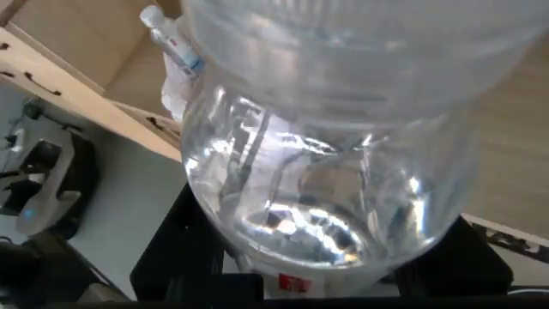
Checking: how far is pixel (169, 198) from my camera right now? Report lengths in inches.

The depth is 54.7 in.

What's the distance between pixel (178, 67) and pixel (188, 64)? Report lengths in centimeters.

About 2.0 cm.

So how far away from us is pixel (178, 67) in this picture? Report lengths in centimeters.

58.5 cm from the camera.

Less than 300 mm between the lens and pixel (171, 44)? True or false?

False.

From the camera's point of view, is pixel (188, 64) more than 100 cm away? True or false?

False.

